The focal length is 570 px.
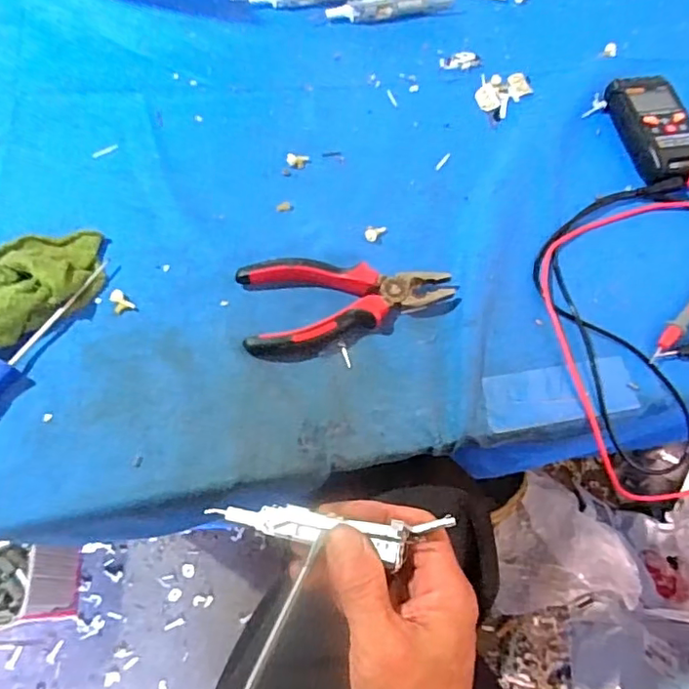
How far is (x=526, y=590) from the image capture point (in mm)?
886

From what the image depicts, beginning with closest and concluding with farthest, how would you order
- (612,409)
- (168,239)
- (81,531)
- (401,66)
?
1. (81,531)
2. (612,409)
3. (168,239)
4. (401,66)

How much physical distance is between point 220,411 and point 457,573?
18.9 cm

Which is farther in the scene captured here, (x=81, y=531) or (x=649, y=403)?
(x=649, y=403)

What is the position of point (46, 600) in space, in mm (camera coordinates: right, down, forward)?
(-407, 349, 781)

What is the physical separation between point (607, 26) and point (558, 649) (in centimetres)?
85.4

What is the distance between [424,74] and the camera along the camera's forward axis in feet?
1.79

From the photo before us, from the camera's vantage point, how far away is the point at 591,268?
46.1 centimetres

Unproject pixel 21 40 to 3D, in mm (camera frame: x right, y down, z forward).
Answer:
(-299, -281, 534)

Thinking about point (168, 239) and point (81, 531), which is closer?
point (81, 531)

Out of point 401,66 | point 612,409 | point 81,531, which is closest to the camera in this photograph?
point 81,531

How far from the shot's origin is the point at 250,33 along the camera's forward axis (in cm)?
55.7

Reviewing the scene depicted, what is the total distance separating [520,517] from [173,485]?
703mm

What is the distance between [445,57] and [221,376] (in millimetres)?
385

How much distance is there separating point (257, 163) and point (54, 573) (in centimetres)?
64.7

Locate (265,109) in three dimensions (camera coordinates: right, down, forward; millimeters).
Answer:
(-71, -211, 517)

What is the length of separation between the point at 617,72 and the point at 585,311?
0.918ft

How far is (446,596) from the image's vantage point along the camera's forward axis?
29.0 cm

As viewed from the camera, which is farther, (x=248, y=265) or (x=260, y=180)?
(x=260, y=180)

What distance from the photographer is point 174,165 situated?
487 mm

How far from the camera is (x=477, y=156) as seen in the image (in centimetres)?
50.5

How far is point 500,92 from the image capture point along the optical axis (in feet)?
1.77

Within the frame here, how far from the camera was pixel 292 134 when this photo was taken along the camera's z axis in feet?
1.66
